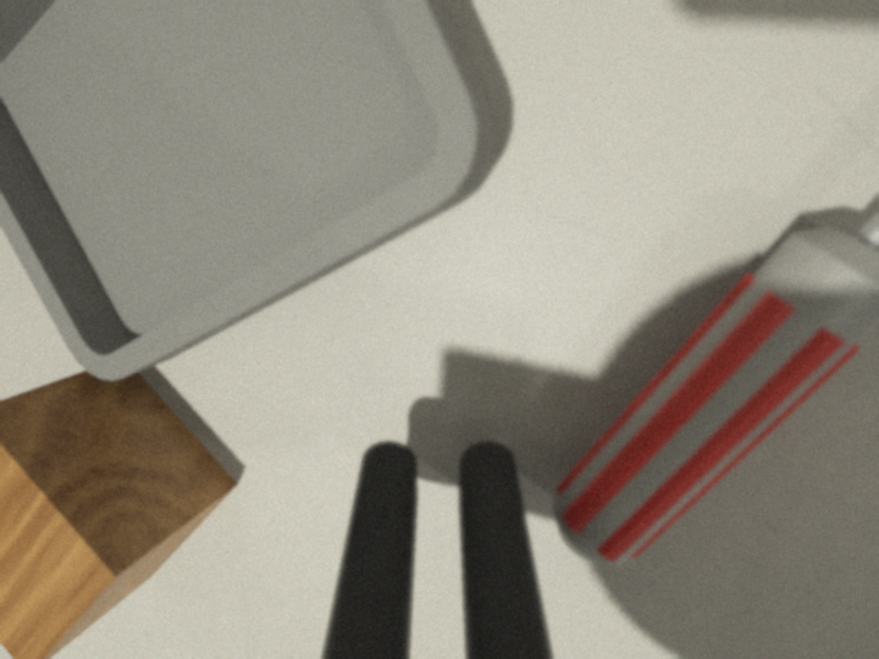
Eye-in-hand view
gripper advance to level with the spot at pixel (440, 308) ... 0.014 m
gripper advance to level with the tray at (221, 155) ... 0.030 m
gripper advance to level with the spot at pixel (49, 256) ... 0.035 m
gripper advance to level with the spot at pixel (62, 123) ... 0.045 m
